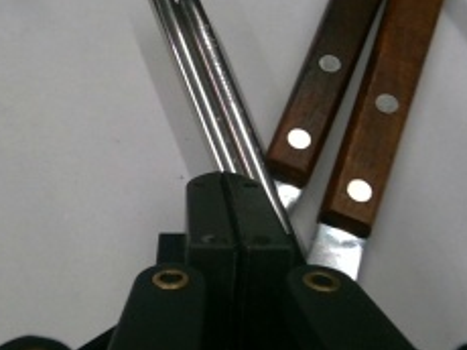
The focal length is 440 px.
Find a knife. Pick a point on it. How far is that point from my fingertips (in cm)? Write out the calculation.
Where the fingertips would meet: at (211, 200), depth ≈ 11.2 cm
Knife: at (301, 135), depth ≈ 11.7 cm
Ahead = object depth − fingertip depth = 11.7 − 11.2 = 0.5 cm
Right of the fingertips ≈ 2.4 cm
Down from the fingertips ≈ -1.7 cm
Straight-line distance = √(ahead² + right² + down²) = √(0.5² + 2.4² + (-1.7)²) = 3.0 cm
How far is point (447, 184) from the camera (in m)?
0.12
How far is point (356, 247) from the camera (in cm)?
11.0
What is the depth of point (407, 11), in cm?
13.0
